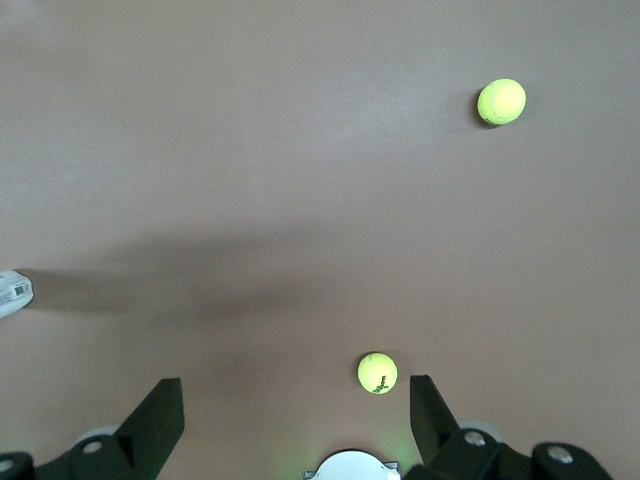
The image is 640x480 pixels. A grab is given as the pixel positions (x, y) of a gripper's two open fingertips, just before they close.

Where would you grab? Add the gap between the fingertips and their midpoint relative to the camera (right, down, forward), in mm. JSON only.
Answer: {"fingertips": [[491, 75], [504, 130]], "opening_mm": 84, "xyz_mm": [269, -212, 587]}

